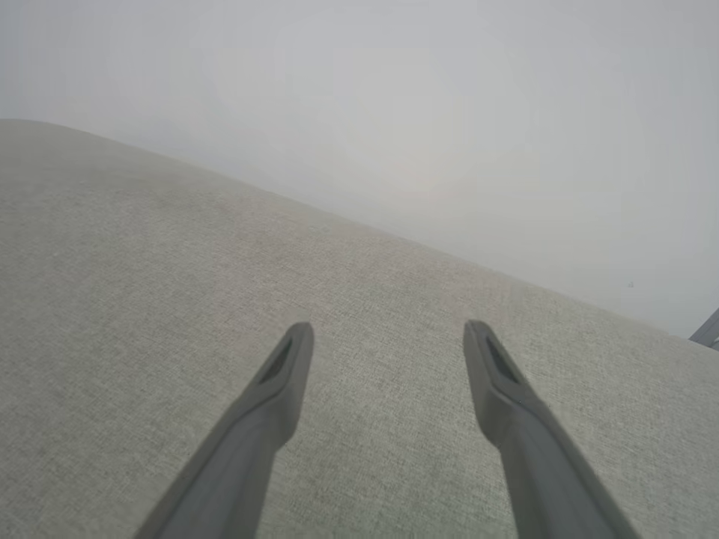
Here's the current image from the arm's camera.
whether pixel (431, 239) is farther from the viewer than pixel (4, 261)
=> Yes.
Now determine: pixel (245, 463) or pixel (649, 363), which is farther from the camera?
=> pixel (649, 363)
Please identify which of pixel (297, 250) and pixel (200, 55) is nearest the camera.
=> pixel (297, 250)
